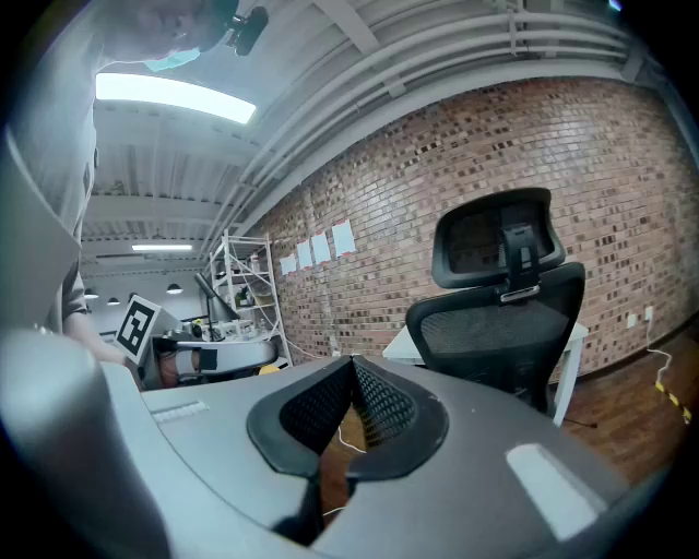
Estimate depth: the spot at pixel (422, 294). Report lengths in metres. 1.12 m
Estimate the distance that separates the spot at pixel (334, 328) and the spot at pixel (390, 300). Report lengths in metres. 0.68 m
What is the distance between the camera and the spot at pixel (238, 224) (metres)? 2.79 m
depth from camera for the spot at pixel (334, 328)
Report lengths in metres. 1.62 m
Is the spot at pixel (270, 318) nearer the camera than the spot at pixel (348, 237), or is it the reverse? The spot at pixel (348, 237)
